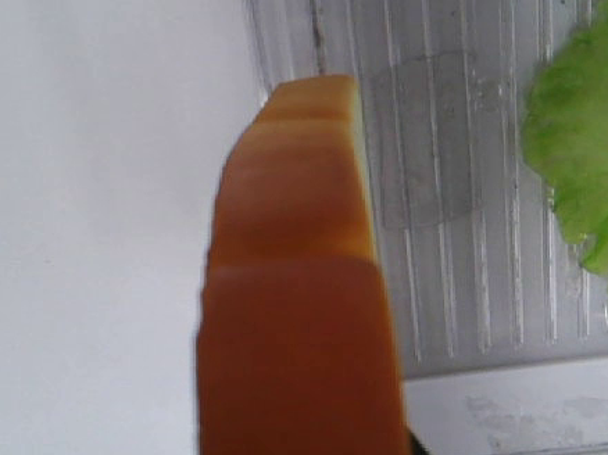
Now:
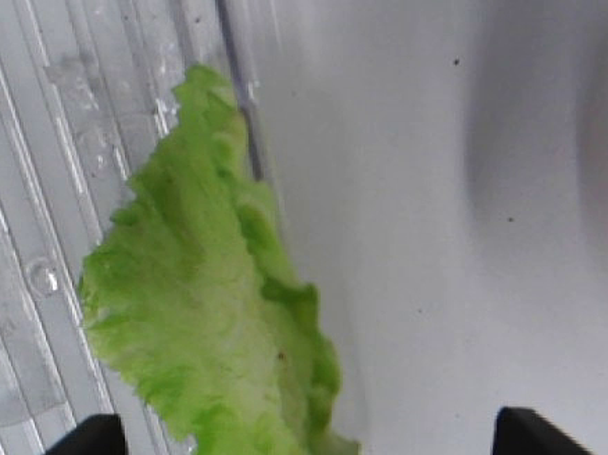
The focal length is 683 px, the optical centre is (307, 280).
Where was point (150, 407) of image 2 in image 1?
[554, 214]
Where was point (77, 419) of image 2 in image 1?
[484, 226]
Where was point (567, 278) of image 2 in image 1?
out of view
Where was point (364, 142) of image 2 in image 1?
out of view
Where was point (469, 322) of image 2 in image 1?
out of view
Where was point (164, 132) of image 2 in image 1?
out of view
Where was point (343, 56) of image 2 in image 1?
out of view
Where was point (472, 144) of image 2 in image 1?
out of view
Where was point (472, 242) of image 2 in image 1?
out of view
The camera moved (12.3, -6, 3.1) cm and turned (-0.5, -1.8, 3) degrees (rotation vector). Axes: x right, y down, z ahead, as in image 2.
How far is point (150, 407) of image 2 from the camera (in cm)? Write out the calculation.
Same point in image 1: (554, 214)
Lens distortion: small
Corrected for the turn = (554, 214) rotated by (0.5, 1.8, -3) degrees = (575, 194)
Disparity in x = 575 - 150 = 425 px
Pixels from centre = 575 - 307 = 268 px
Depth = (focal length * move right - pixels from centre * move ahead) / disparity = (683 * 12.3 - 268 * 3.1) / 425 = (8400.9 - 830.8) / 425 = 7570.1 / 425 = 17.8 cm
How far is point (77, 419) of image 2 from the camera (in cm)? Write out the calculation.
Same point in image 1: (484, 226)
Lens distortion: small
Corrected for the turn = (484, 226) rotated by (0.5, 1.8, -3) degrees = (504, 210)
Disparity in x = 504 - 77 = 427 px
Pixels from centre = 504 - 307 = 197 px
Depth = (focal length * move right - pixels from centre * move ahead) / disparity = (683 * 12.3 - 197 * 3.1) / 427 = (8400.9 - 610.7) / 427 = 7790.2 / 427 = 18.2 cm
